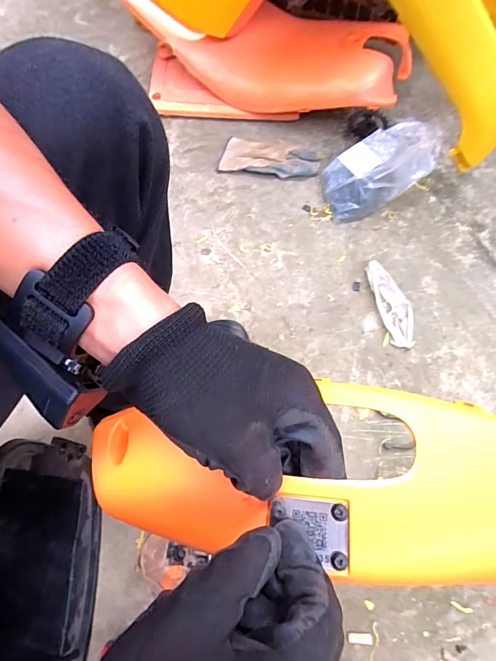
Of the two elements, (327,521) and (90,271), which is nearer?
(90,271)

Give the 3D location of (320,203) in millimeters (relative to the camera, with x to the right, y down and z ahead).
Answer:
(142, -248, 761)

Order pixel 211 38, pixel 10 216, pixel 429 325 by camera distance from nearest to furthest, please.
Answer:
pixel 10 216 < pixel 429 325 < pixel 211 38

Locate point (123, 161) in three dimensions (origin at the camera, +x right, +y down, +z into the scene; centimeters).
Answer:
(-7.9, -10.7, 24.6)

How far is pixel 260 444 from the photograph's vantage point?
17.9 cm

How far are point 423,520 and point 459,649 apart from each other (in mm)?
448

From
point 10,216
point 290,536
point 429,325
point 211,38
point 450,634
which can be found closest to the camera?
point 10,216

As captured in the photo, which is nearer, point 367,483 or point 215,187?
point 367,483

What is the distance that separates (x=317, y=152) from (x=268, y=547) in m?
0.80

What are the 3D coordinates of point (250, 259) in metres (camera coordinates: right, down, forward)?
(0.005, -0.134, 0.730)

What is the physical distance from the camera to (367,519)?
0.22 meters

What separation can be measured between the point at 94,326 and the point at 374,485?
0.568ft

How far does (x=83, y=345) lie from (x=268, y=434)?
101mm

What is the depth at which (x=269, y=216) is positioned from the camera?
76.4 cm

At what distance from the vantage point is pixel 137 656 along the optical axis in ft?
0.48

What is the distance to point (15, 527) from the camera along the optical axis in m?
0.53

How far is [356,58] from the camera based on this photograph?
777 millimetres

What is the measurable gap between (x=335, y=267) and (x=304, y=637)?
0.62 m

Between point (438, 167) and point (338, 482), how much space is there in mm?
778

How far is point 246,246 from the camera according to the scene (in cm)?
73.4

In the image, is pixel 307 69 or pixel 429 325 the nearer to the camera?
pixel 429 325

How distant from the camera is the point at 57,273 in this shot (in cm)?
17.5

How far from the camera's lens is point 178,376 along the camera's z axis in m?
0.17
